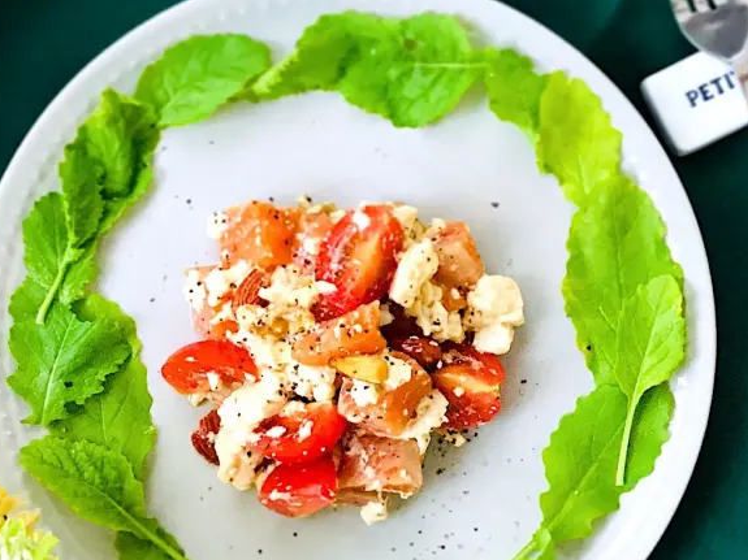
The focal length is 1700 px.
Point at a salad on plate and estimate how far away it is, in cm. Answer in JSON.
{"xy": [341, 351], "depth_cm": 50.5}
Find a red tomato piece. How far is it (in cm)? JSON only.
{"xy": [358, 259], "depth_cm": 51.2}
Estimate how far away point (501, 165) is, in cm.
54.1
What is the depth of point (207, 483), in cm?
53.2
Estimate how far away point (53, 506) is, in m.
0.528
